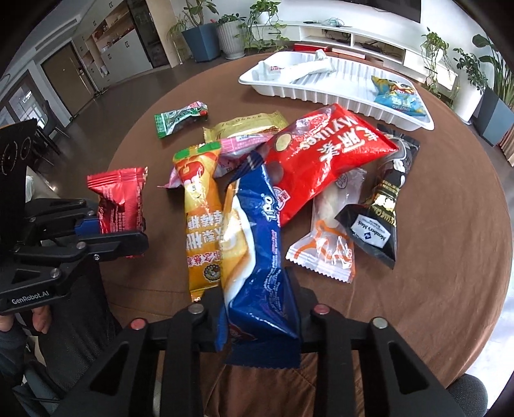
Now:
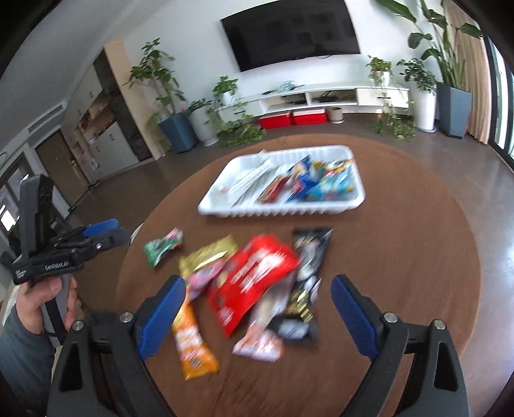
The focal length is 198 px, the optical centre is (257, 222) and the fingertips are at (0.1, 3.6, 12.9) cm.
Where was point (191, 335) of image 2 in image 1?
[212, 225]
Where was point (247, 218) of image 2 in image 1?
[301, 101]
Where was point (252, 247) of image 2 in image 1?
[332, 112]
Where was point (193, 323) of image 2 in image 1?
[217, 208]
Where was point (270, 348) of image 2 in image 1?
[340, 259]
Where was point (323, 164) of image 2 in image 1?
[388, 80]
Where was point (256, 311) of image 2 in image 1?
[322, 202]
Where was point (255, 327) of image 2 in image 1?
[321, 224]
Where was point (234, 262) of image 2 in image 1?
[304, 123]
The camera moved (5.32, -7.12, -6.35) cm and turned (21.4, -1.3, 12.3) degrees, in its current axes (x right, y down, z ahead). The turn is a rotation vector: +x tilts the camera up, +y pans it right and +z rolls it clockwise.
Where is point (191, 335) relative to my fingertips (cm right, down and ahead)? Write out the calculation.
Match in image 1: (212, 225)
Lens distortion: too large to triangulate
Depth by eye ≈ 18.0 cm
Right of the camera ≈ -7.2 cm
Down from the camera ≈ 12.2 cm
From the fingertips = (right, down, depth) - fingertips = (-7.2, 12.2, 18.0) - (0.1, 3.6, 12.9) = (-7.3, 8.6, 5.1) cm
Between the fingers? no
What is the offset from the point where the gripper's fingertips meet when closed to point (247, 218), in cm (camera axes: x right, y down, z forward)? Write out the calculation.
Match in image 1: (301, 101)
Lens distortion: too large to triangulate
Depth by eye ≈ 33.6 cm
Right of the camera = (x - centre x) · depth / focal length = (247 - 257) · 33.6 / 198 = -1.7 cm
Down from the camera = (y - centre y) · depth / focal length = (218 - 222) · 33.6 / 198 = -0.7 cm
From the fingertips = (right, down, depth) - fingertips = (-1.7, -0.7, 33.6) - (0.1, 3.6, 12.9) = (-1.8, -4.3, 20.7) cm
Between the fingers? no
